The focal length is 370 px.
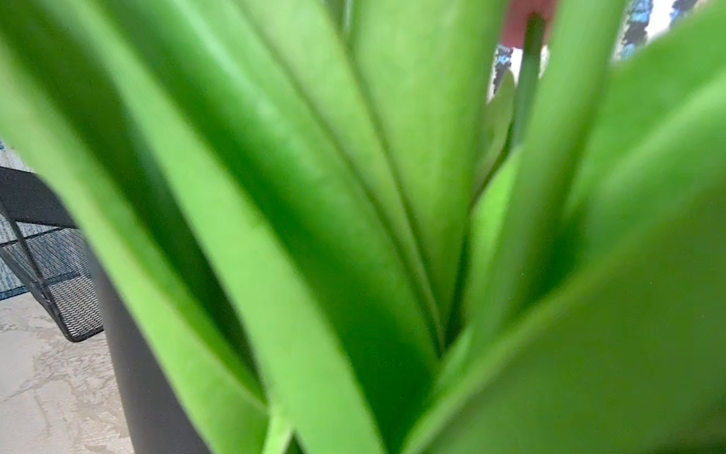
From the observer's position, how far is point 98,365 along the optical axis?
1.434ft

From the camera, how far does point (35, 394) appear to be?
399 millimetres

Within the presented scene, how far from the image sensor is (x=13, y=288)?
0.654m

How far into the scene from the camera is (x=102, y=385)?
1.330 ft

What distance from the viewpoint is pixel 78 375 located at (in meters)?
0.421

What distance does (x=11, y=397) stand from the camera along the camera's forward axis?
0.397 m
